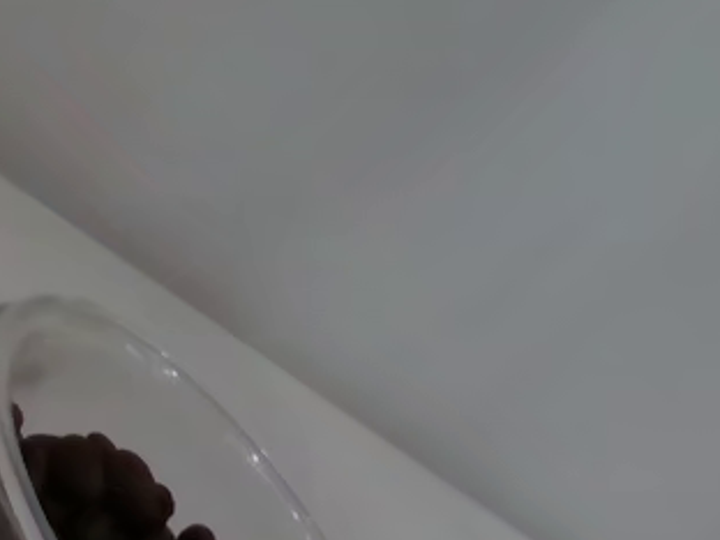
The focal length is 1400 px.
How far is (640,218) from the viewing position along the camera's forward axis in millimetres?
600

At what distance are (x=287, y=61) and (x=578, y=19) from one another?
0.368ft

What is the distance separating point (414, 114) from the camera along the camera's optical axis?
1.679ft

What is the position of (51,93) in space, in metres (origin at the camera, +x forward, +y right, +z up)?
(0.442, -0.097, 0.056)

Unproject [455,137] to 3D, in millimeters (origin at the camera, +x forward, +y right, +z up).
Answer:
(528, 36, 49)

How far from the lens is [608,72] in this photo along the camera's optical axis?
0.54 meters

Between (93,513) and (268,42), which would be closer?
(93,513)

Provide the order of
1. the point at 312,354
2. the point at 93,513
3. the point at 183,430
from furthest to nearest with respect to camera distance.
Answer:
the point at 312,354, the point at 183,430, the point at 93,513

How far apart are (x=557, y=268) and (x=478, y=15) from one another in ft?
0.48

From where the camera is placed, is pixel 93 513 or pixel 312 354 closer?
pixel 93 513

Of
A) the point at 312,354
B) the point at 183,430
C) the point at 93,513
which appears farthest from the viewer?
the point at 312,354

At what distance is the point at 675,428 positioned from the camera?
0.71 metres

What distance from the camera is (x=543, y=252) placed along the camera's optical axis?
1.940 feet

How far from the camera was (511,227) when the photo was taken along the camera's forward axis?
0.57m

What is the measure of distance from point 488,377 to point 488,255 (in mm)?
76

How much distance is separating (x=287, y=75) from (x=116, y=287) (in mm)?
92

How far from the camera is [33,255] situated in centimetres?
41.4

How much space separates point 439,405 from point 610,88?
16.8 centimetres

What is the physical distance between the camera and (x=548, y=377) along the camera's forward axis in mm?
649

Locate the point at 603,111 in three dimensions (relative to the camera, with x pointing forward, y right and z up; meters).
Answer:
(0.550, 0.094, 0.061)

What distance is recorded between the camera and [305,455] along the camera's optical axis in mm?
510

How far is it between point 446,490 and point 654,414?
0.389 ft

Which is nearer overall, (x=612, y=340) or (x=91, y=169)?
(x=91, y=169)
